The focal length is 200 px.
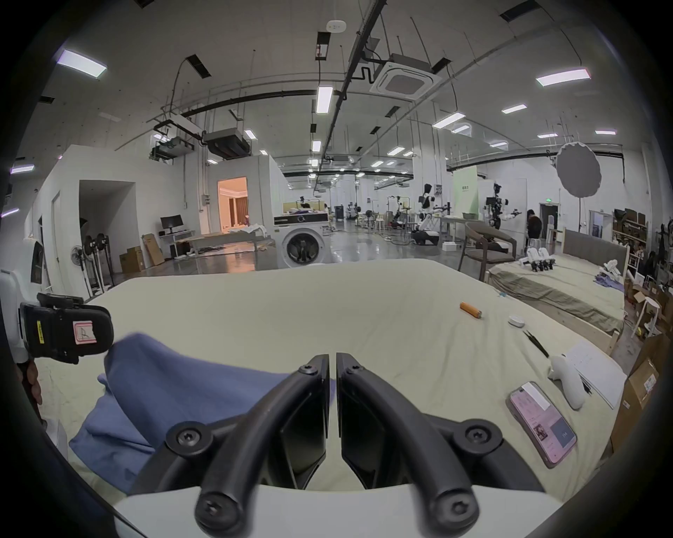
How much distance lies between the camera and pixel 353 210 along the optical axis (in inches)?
310.83

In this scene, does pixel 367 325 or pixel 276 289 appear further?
pixel 276 289

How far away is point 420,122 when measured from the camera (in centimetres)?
561.4

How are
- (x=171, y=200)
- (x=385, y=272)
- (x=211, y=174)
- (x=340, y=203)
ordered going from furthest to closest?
1. (x=340, y=203)
2. (x=211, y=174)
3. (x=171, y=200)
4. (x=385, y=272)

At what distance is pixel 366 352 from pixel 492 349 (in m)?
0.29

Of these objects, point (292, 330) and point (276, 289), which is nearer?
point (292, 330)

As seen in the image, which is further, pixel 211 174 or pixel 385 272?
pixel 211 174

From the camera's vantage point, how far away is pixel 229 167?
5.78m

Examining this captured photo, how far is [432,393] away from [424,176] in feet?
24.65

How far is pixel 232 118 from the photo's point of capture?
580.0cm

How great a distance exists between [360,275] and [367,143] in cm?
957.6

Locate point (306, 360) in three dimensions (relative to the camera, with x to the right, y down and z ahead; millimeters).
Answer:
(-60, 180, 364)

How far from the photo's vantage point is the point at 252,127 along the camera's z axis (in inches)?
266.63

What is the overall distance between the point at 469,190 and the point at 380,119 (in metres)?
5.65

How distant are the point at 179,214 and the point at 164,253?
4.139ft

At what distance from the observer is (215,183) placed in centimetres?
581.4

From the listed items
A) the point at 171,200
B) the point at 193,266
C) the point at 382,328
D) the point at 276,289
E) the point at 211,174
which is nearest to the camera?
the point at 382,328

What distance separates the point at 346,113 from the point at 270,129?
11.400 feet

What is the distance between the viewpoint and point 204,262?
421.4 cm

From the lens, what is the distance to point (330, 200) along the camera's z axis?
25.919ft

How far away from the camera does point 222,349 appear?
386mm

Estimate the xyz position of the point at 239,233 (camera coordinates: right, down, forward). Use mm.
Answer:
(-983, -365, 1848)

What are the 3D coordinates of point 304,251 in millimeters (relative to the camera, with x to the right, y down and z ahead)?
(-378, -207, 2288)
